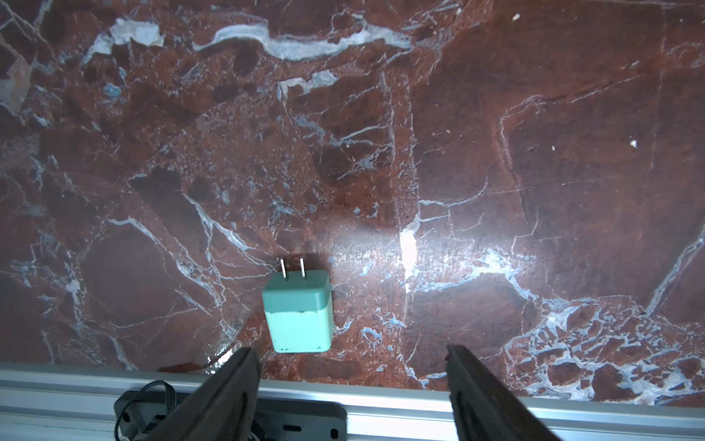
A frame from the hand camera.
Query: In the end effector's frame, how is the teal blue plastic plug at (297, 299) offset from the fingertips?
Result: 3.3 centimeters left; 2.3 centimeters down; 5.4 centimeters forward
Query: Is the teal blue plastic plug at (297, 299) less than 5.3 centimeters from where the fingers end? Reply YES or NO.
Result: NO
